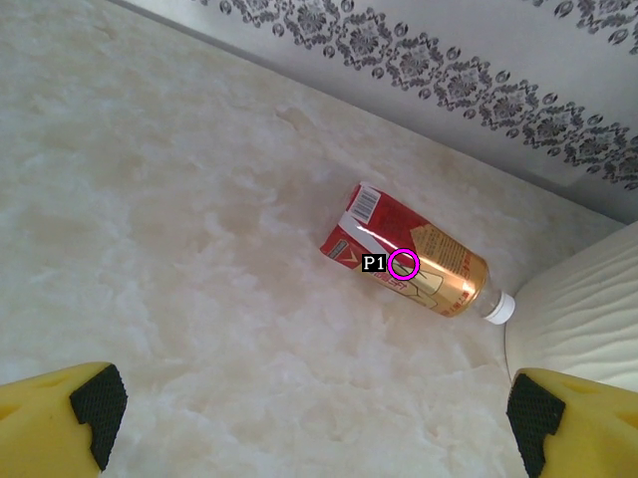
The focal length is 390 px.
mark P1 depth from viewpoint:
0.323 m
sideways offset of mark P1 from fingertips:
right: 0.073 m
